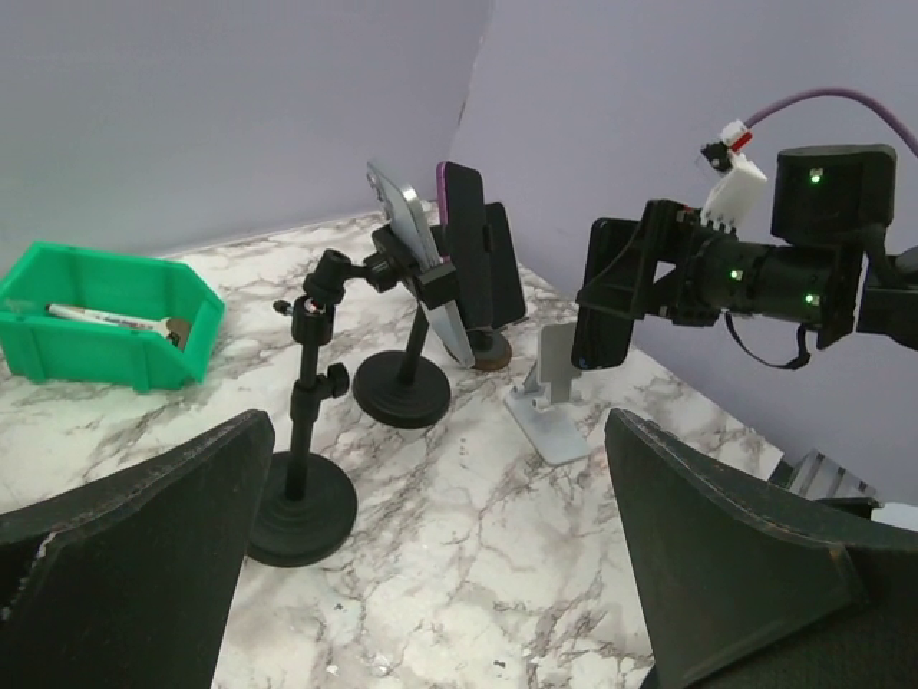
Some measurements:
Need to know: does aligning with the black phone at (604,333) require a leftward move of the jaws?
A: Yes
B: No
B: No
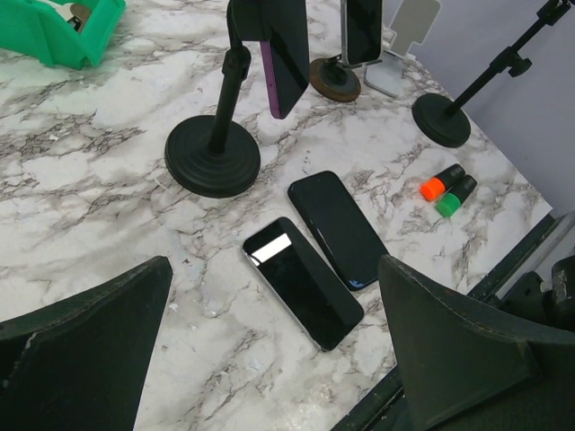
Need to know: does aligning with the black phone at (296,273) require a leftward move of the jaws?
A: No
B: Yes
A: No
